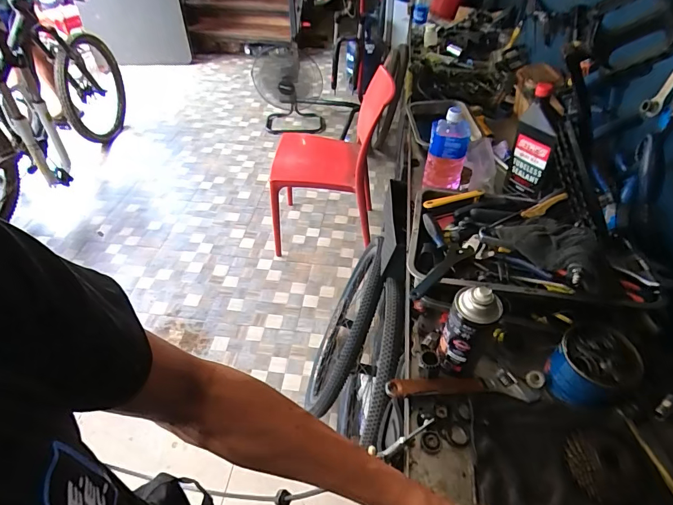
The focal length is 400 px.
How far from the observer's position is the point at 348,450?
0.405 m

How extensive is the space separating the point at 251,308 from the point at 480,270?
4.280 ft

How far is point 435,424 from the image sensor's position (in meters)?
0.578

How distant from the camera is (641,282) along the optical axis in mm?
613

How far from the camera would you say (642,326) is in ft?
2.159

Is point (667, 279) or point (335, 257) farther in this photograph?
point (335, 257)

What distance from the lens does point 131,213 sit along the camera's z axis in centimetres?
219.5

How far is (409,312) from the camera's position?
722 millimetres

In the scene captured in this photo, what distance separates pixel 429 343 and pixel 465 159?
43.1 cm

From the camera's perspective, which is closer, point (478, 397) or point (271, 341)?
point (478, 397)

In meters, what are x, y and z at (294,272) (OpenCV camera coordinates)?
(-0.208, 0.099, 1.964)

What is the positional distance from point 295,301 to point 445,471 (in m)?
1.366

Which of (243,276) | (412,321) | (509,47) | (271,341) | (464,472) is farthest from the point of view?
(243,276)

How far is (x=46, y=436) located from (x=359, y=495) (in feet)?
0.925

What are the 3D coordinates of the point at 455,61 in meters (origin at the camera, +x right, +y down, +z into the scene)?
(0.468, -0.753, 1.568)

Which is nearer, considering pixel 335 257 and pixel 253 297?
pixel 253 297

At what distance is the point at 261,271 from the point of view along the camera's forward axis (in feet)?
6.498

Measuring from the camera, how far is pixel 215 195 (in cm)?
239.5

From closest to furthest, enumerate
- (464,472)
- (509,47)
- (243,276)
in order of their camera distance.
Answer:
1. (464,472)
2. (509,47)
3. (243,276)

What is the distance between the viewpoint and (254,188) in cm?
247.4

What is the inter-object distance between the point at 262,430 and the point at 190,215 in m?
2.040

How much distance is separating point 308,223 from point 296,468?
75.36 inches

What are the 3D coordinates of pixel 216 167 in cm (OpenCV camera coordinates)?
(-79.6, -56.3, 264.0)
